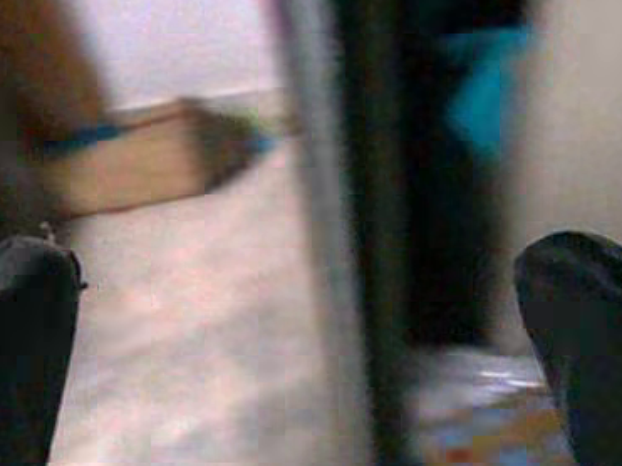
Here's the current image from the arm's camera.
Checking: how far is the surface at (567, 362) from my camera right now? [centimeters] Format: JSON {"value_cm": 9.3}
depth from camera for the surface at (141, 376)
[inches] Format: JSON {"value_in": 37.5}
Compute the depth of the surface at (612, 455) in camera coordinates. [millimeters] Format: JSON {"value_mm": 84}
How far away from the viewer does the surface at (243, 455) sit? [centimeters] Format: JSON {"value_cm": 86.9}
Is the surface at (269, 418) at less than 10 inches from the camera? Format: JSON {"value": false}
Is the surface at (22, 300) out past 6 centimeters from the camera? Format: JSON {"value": true}
